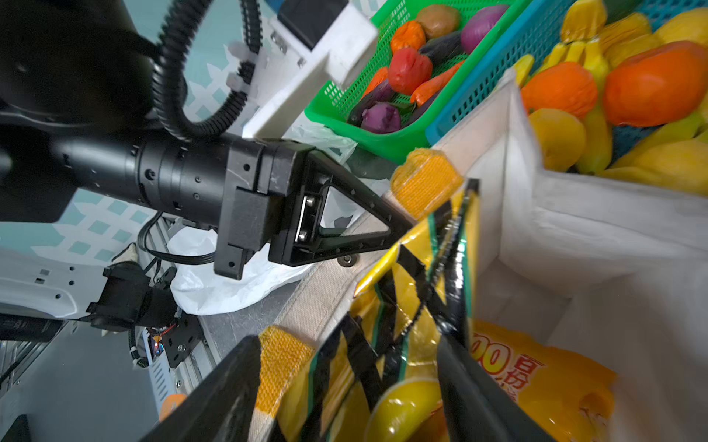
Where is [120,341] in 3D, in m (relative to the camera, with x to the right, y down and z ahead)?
(-0.474, 0.254, 0.515)

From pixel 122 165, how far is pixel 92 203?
2.124 feet

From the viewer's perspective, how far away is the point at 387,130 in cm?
39.2

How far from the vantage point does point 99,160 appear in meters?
0.133

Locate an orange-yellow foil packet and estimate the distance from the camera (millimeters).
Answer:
(537, 378), 169 millimeters

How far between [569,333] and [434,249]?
0.851 feet

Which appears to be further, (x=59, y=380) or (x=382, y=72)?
(x=59, y=380)

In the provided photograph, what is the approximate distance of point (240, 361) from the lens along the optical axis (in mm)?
79

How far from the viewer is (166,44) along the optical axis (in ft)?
0.315

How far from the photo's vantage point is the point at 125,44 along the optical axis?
0.107 metres

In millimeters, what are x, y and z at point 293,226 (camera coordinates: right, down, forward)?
(-32, 8, 144)

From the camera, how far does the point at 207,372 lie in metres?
0.397

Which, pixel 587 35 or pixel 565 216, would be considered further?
pixel 587 35

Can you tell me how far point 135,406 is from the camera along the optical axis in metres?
0.426

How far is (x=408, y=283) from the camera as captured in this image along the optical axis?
0.335ft

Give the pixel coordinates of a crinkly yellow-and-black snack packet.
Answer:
(417, 245)

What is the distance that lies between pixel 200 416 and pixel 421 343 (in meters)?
0.074

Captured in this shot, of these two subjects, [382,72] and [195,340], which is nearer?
[195,340]
